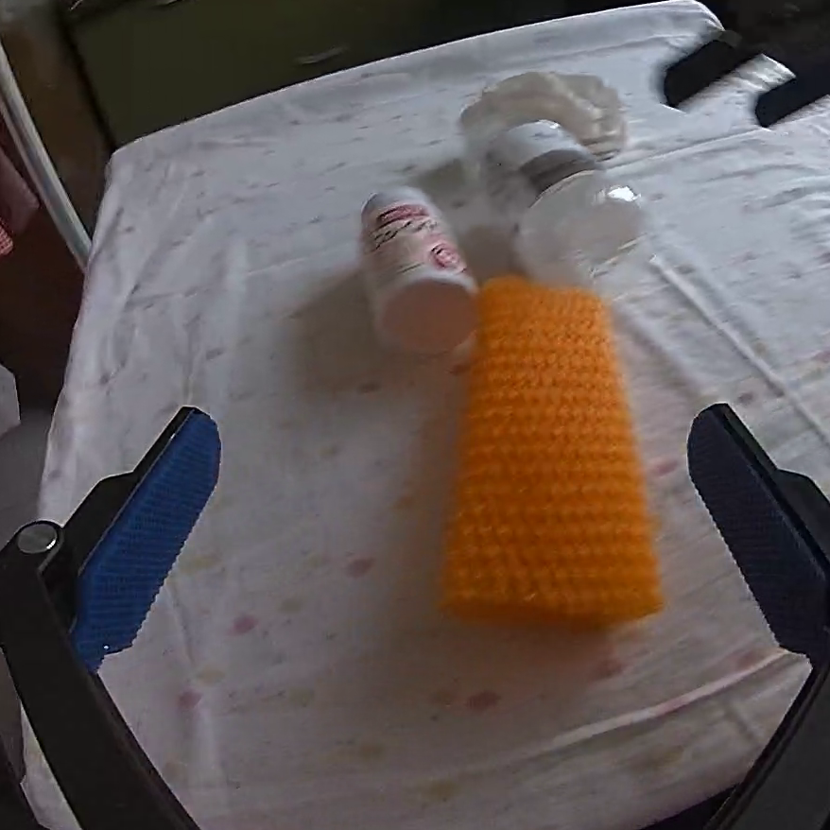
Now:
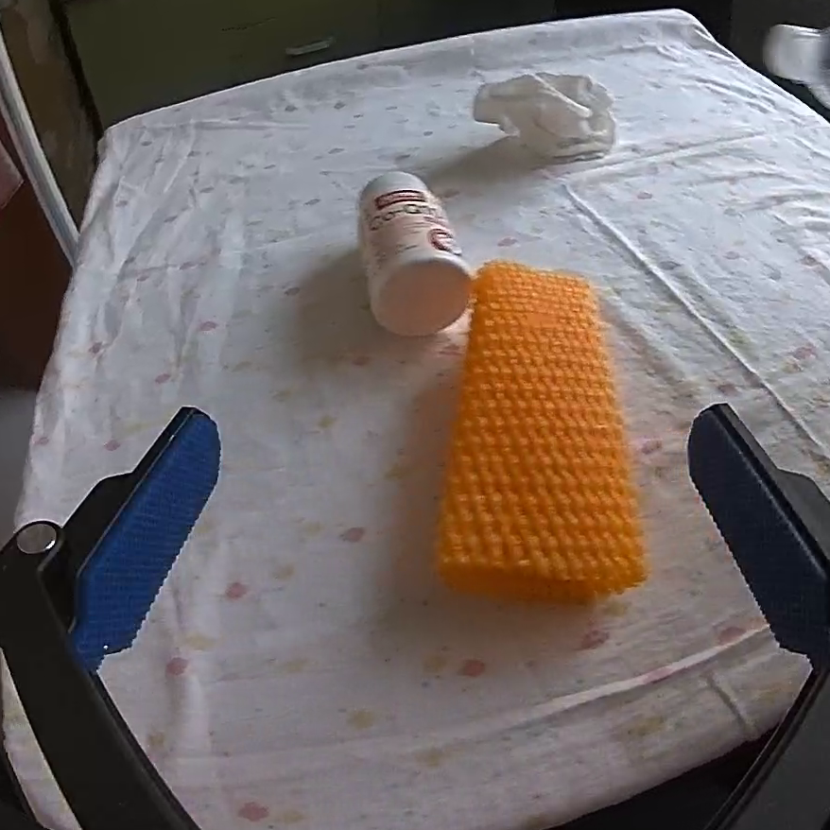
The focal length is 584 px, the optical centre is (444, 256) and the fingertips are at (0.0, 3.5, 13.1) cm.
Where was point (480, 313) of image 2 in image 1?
[486, 334]
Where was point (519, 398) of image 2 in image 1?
[527, 423]
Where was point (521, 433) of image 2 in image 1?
[529, 460]
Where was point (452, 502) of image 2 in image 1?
[458, 534]
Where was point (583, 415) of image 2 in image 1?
[594, 437]
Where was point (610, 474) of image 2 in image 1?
[623, 498]
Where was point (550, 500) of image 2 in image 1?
[559, 528]
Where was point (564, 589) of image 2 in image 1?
[576, 619]
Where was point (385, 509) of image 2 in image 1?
[392, 540]
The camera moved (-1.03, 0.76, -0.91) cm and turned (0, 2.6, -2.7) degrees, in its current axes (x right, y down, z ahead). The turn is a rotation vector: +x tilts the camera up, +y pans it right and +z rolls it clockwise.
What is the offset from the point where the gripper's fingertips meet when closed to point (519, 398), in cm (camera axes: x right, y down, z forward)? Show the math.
In image 1: (527, 423)
Lens distortion: small
With the camera's turn undone = (527, 423) rotated by (0, -2.6, 2.7) degrees = (492, 425)
Parallax in x = 492 - 519 = -27 px
Pixels from centre = 492 - 444 = 48 px
Depth = (focal length * move right - pixels from centre * move ahead) / parallax = (584 * (-1.03) - 48 * (-0.91)) / (-27) = (-601.52 - (-43.68)) / (-27) = -557.84 / (-27) = 20.7 cm
Right of the camera: about 2.7 cm
Down from the camera: about 5.2 cm
From the fingertips = (right, down, depth) - fingertips = (2.7, 5.2, 20.7) - (0.0, 3.5, 13.1) = (2.7, 1.7, 7.6) cm
Between the fingers? no
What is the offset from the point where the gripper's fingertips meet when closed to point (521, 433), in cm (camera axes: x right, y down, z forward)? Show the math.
In image 1: (529, 460)
Lens distortion: small
With the camera's turn undone = (529, 460) rotated by (0, -2.6, 2.7) degrees = (492, 462)
Parallax in x = 492 - 521 = -29 px
Pixels from centre = 492 - 444 = 48 px
Depth = (focal length * move right - pixels from centre * move ahead) / parallax = (584 * (-1.03) - 48 * (-0.91)) / (-29) = (-601.52 - (-43.68)) / (-29) = -557.84 / (-29) = 19.2 cm
Right of the camera: about 2.6 cm
Down from the camera: about 6.0 cm
From the fingertips = (right, down, depth) - fingertips = (2.6, 6.0, 19.2) - (0.0, 3.5, 13.1) = (2.6, 2.5, 6.1) cm
Between the fingers? no
